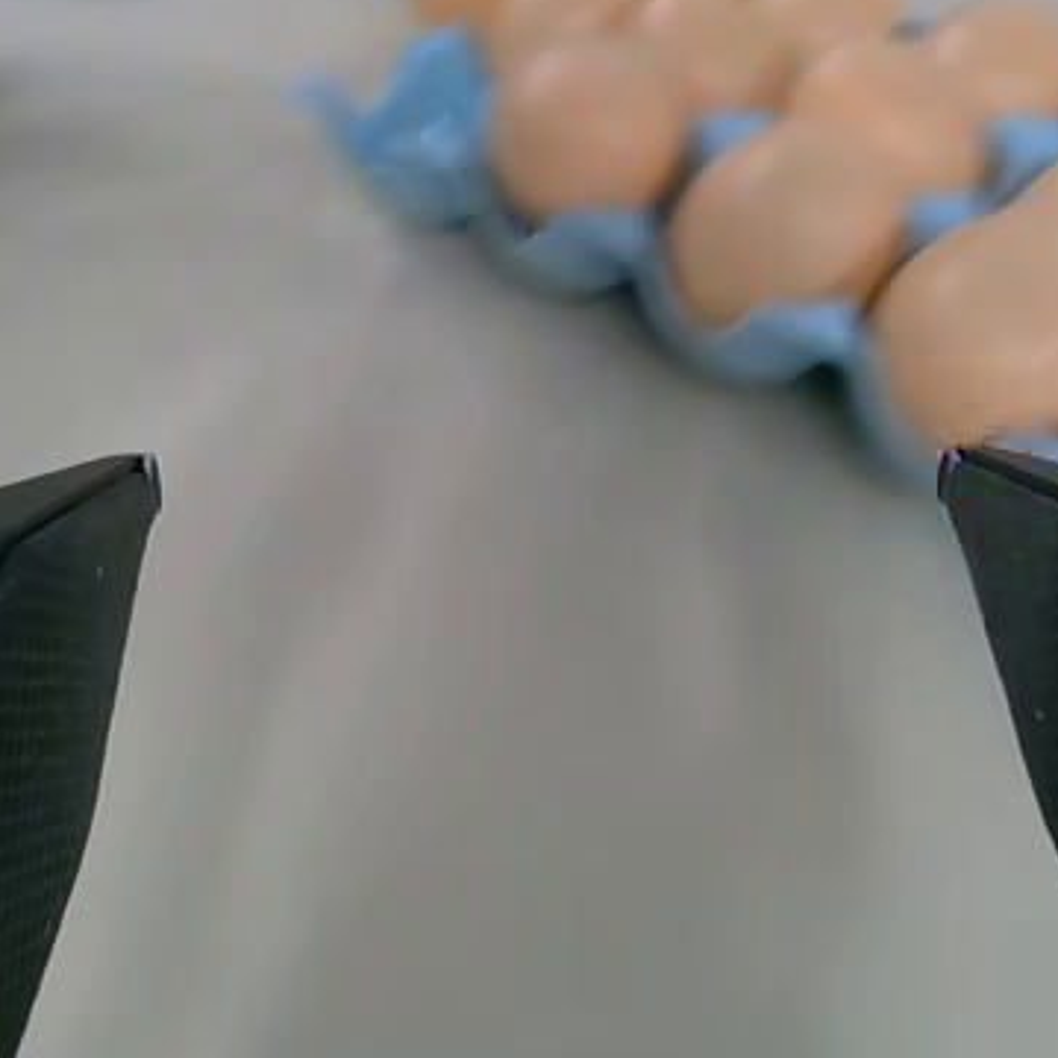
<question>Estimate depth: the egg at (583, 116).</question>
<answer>About 23.6 centimetres from the camera.</answer>
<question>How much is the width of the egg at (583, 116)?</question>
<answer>4.0 centimetres, roughly.</answer>
